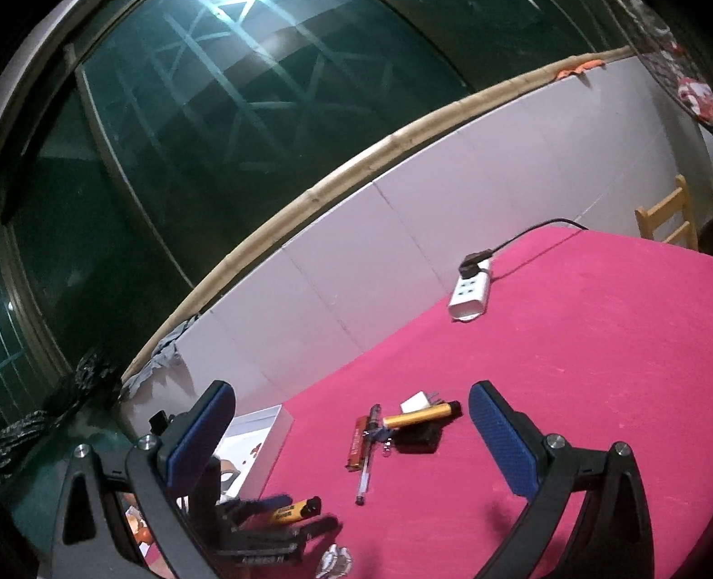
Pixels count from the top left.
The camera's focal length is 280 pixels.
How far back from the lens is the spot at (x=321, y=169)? 64.3 cm
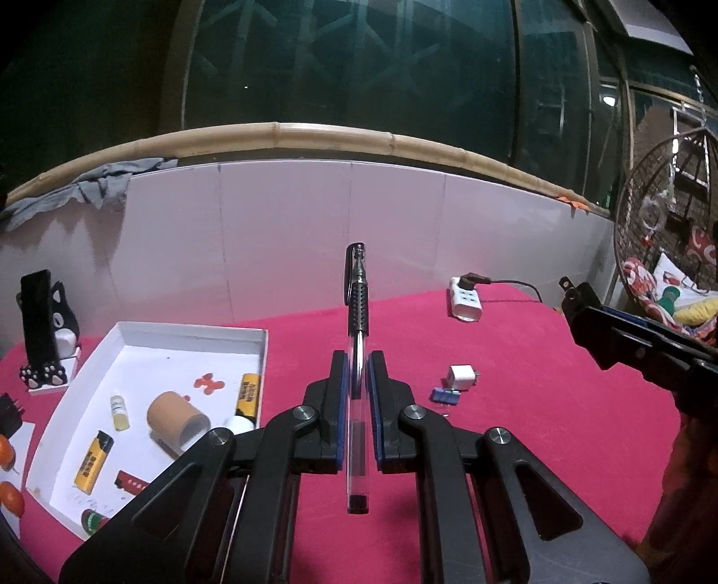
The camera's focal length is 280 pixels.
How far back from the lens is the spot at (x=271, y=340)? 38.7 cm
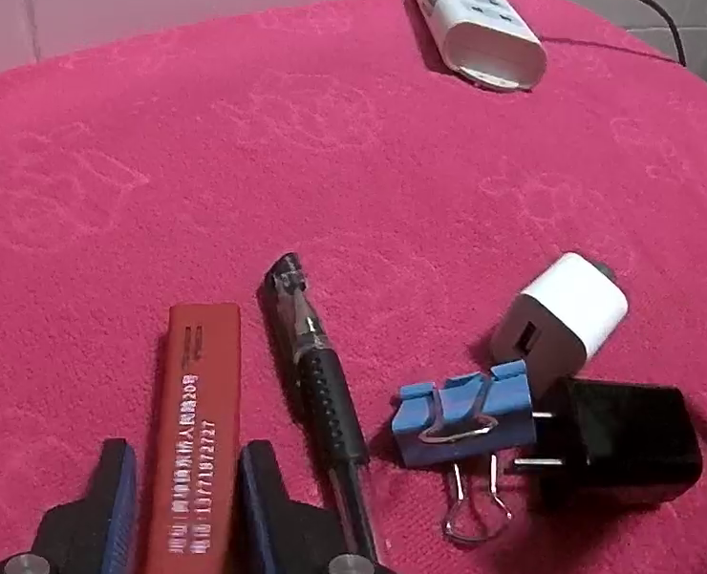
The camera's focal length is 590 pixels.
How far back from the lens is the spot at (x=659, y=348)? 17.8 cm
